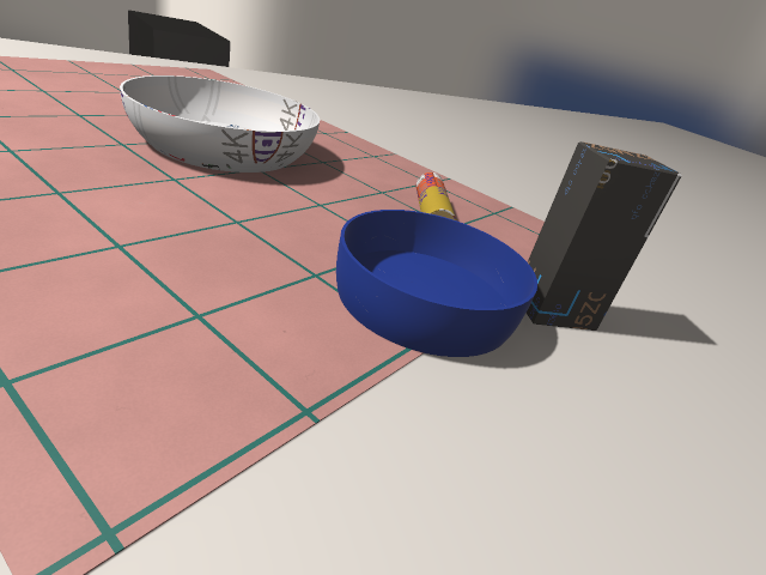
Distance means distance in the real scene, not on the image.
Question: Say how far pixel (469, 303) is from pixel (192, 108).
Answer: 26 cm.

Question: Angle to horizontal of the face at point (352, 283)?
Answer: 87 degrees.

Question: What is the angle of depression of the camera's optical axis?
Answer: 30 degrees.

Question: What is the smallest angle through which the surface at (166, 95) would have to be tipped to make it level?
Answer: 70 degrees.

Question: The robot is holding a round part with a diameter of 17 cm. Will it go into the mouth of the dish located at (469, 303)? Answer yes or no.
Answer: No.

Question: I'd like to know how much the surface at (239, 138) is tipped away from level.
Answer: 83 degrees.

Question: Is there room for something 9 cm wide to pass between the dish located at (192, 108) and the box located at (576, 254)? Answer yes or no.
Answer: Yes.

